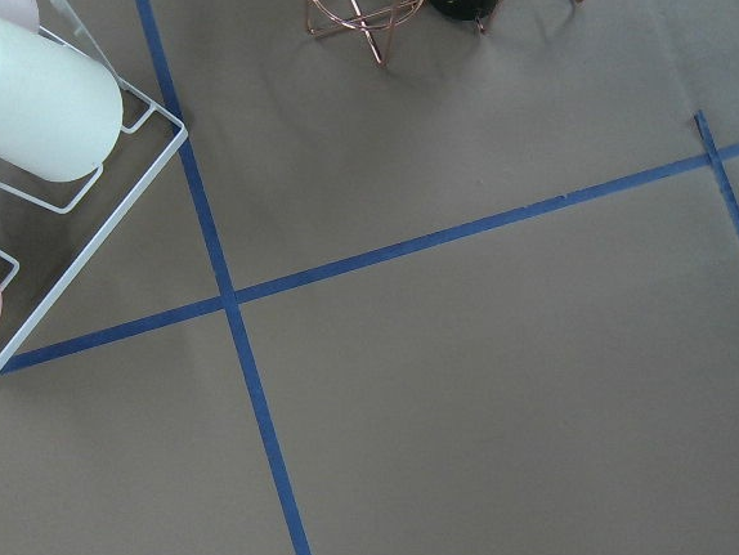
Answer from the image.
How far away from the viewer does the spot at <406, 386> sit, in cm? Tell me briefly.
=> The camera sees the spot at <406, 386> at a depth of 43.6 cm.
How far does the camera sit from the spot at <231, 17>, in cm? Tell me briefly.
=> The distance from the camera to the spot at <231, 17> is 46.7 cm.
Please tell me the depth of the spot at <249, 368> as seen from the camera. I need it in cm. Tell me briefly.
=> The spot at <249, 368> appears at a camera distance of 42.8 cm.
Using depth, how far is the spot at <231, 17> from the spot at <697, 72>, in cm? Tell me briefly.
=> The estimated distance from the spot at <697, 72> to the spot at <231, 17> is 38.1 cm.
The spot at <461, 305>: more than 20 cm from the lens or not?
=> yep
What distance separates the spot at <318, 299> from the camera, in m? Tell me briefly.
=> The spot at <318, 299> has a depth from the camera of 0.440 m.
